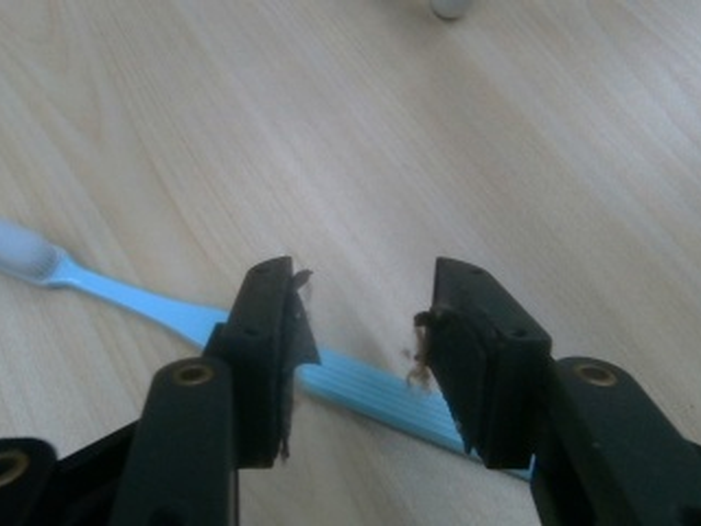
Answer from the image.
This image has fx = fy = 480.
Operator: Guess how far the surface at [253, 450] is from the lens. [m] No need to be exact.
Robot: 0.07 metres
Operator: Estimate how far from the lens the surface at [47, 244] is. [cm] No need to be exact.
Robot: 13 centimetres
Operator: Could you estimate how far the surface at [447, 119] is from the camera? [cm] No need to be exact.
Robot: 17 centimetres
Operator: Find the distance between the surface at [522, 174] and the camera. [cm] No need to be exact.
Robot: 17 centimetres
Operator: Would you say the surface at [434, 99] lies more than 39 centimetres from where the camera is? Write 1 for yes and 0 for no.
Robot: 0
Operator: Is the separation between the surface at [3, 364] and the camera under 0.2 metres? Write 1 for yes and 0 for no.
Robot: 1
